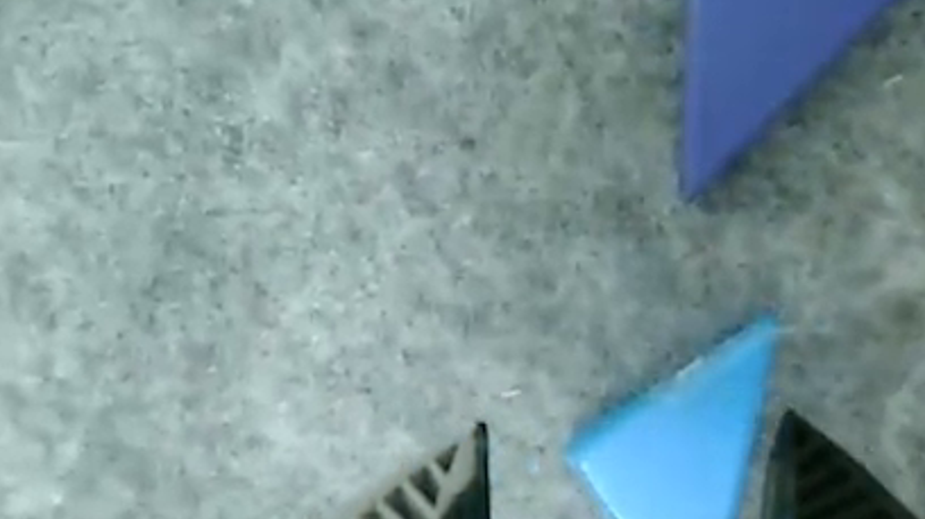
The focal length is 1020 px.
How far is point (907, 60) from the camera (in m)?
0.138
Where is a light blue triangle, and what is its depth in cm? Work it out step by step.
Position in the image: (665, 461)
Edges: (572, 440), (744, 481)
Span in the image = √((744 - 572)² + (481 - 440)²) = 177 px
True span ≈ 2.5 cm
Distance = focal length · true span / span in the image = 1020 · 2.5 / 177 = 14.4 cm
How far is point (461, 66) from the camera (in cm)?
13.9
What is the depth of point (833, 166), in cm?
14.1
